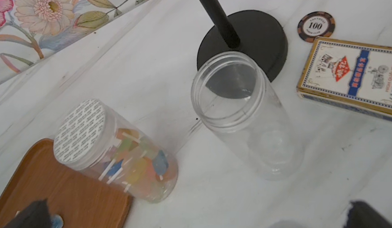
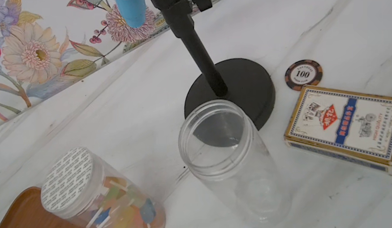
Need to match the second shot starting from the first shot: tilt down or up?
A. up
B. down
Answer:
A
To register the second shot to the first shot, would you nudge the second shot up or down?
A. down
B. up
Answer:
B
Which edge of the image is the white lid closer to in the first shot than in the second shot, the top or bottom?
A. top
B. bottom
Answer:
A
